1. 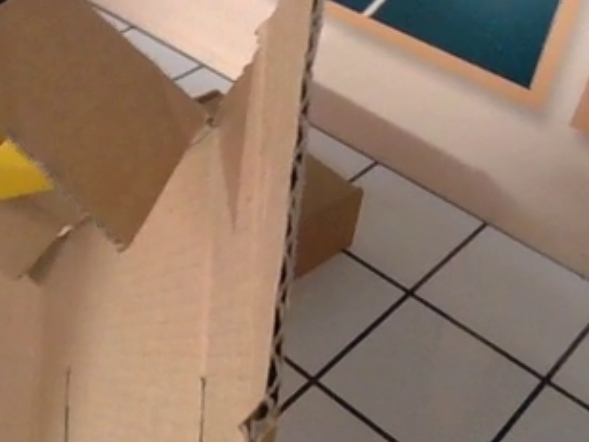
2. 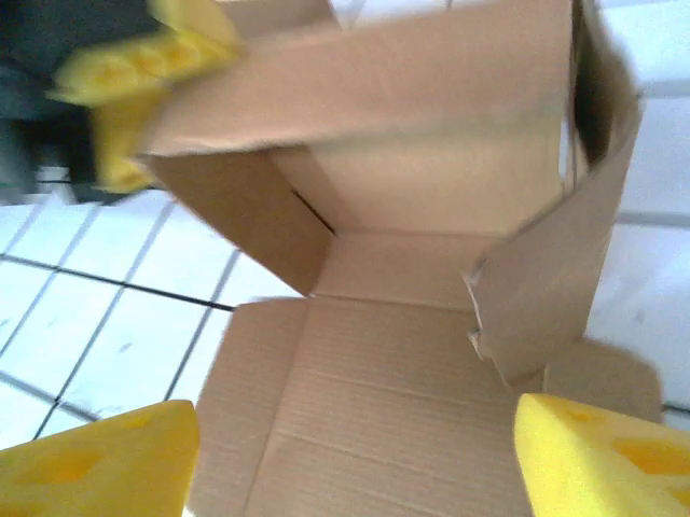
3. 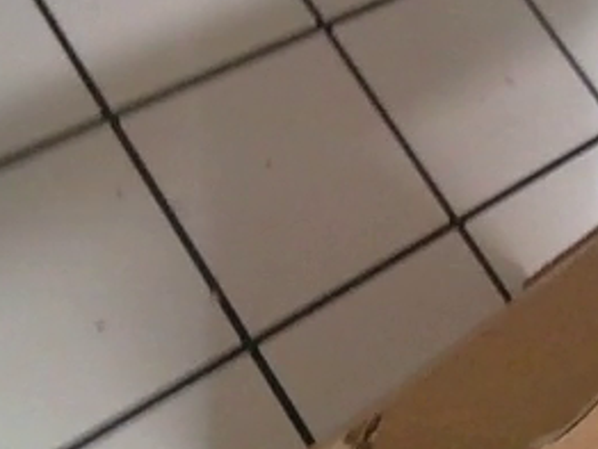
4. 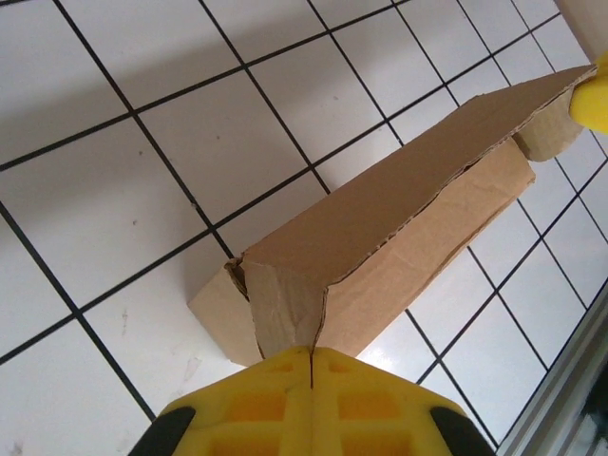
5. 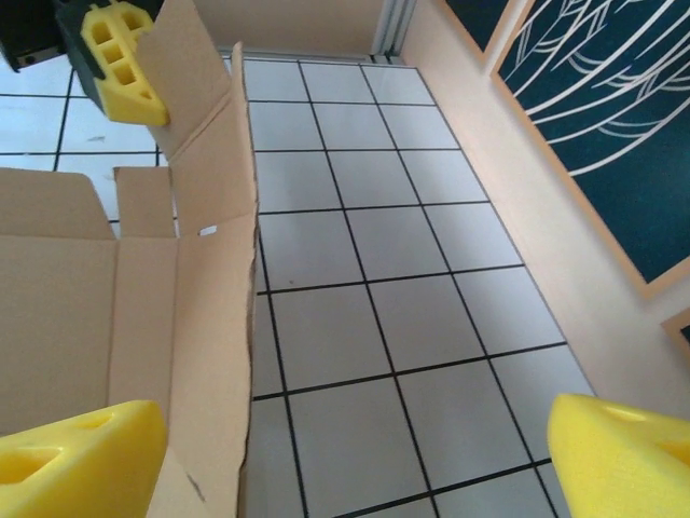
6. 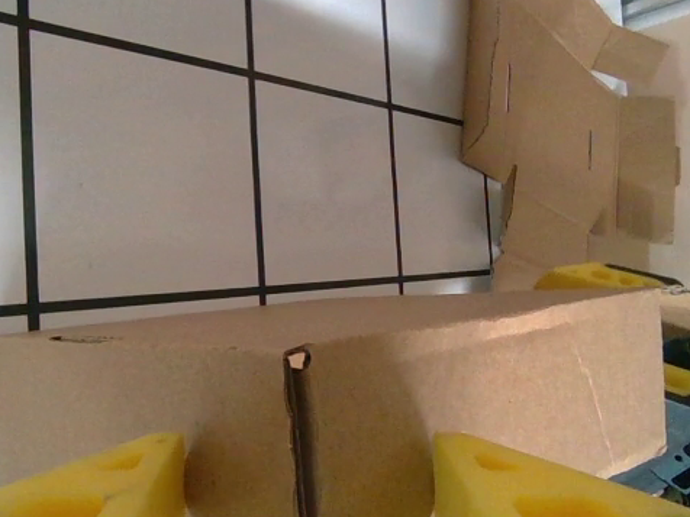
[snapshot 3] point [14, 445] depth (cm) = 29
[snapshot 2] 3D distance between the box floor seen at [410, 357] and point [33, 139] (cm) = 20
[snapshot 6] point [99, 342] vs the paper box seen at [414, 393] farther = point [99, 342]
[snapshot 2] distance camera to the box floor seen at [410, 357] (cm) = 24
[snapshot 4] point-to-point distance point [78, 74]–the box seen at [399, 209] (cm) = 26
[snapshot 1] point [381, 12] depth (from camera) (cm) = 54
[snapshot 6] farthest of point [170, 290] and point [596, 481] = point [170, 290]
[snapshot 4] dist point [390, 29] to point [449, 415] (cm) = 41
